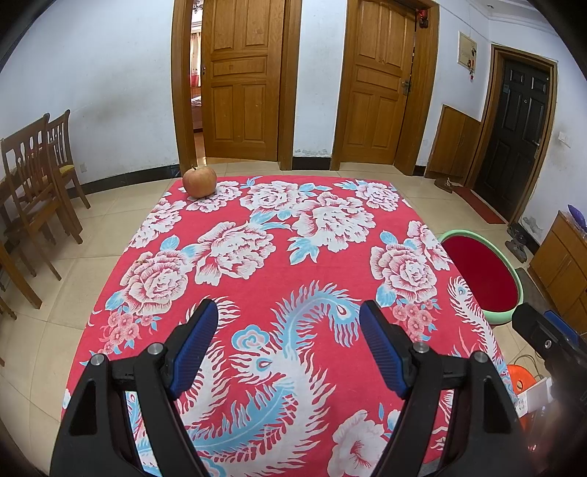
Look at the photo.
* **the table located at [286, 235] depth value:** 13.8 inches
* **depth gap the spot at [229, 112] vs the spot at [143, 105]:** 21.0 inches
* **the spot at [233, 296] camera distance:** 10.0 inches
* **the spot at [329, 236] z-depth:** 13.9 inches
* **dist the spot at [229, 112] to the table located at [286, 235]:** 77.7 inches
